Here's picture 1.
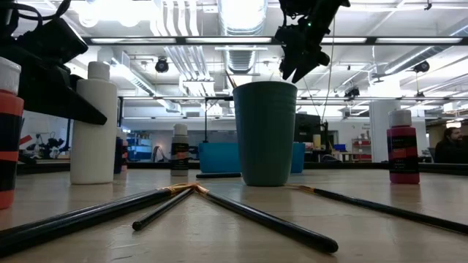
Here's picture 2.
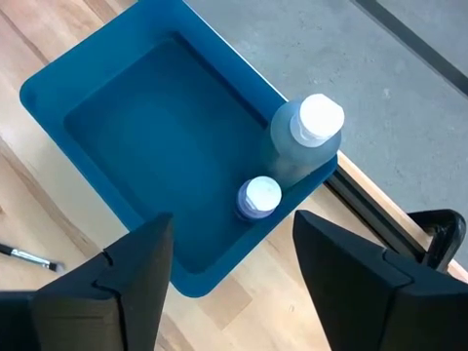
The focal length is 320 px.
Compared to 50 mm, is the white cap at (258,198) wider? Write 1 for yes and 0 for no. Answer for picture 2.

0

